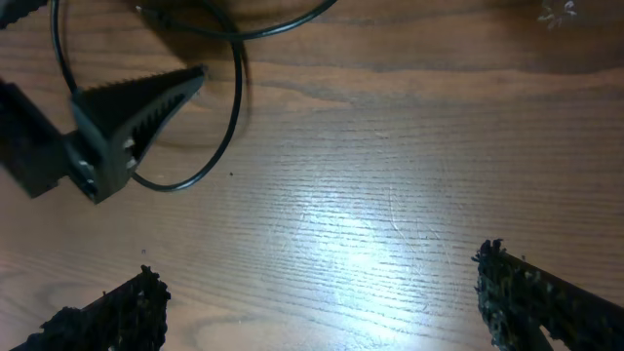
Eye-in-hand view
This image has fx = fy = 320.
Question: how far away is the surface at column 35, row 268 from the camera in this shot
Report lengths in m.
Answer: 0.363 metres.

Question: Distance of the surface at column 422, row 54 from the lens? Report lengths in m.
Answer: 0.178 metres.

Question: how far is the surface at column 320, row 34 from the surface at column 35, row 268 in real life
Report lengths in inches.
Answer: 16.3 inches.

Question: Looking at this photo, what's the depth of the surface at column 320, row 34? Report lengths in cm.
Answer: 19.1 centimetres.

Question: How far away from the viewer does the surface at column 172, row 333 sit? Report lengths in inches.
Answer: 12.7 inches.

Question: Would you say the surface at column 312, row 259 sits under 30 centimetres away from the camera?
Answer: Yes.

